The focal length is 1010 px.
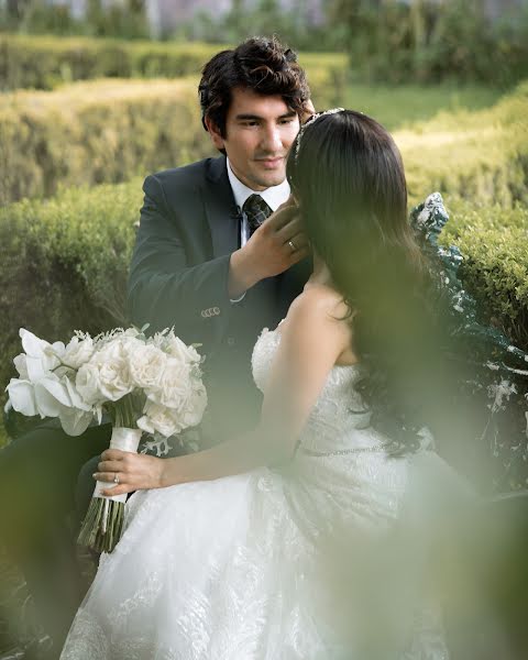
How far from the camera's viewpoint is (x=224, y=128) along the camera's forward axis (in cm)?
352

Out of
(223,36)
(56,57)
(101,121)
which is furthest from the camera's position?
(223,36)

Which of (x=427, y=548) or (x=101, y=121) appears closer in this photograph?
(x=427, y=548)

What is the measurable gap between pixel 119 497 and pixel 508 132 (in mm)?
3723

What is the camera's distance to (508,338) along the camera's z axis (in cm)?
324

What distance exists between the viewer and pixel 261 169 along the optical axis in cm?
348

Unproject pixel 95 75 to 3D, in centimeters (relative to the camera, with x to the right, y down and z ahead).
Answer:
(-169, -255, 1014)

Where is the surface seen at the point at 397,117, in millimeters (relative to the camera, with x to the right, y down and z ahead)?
(1111, -1769, 8406)

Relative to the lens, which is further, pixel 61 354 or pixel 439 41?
pixel 439 41

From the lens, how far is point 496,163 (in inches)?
208

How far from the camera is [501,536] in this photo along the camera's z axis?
2.56 meters

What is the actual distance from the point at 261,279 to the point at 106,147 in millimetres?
4593

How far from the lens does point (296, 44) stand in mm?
10945

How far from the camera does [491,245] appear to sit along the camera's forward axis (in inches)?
130

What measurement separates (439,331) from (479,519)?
2.04 feet

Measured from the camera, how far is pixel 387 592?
2.69m

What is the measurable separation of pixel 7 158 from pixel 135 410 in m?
4.71

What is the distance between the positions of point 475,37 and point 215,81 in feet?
22.8

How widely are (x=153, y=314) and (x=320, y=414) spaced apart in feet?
2.73

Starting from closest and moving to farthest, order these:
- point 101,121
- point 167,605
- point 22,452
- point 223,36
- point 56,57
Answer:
point 167,605 < point 22,452 < point 101,121 < point 56,57 < point 223,36

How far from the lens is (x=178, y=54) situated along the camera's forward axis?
9.74 meters

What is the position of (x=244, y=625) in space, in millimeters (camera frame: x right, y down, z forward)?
(-49, 755, 2584)

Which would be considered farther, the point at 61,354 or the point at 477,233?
the point at 477,233
